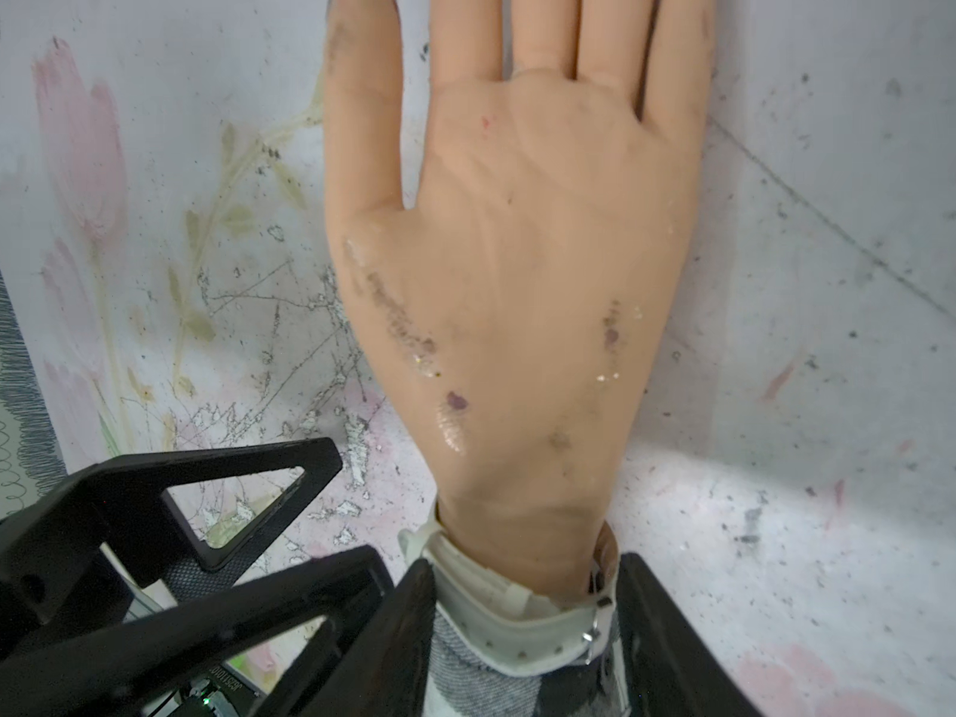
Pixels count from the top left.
Current distance from fingertips to the white-strapped watch, in m? A rough figure will do.

0.01 m.

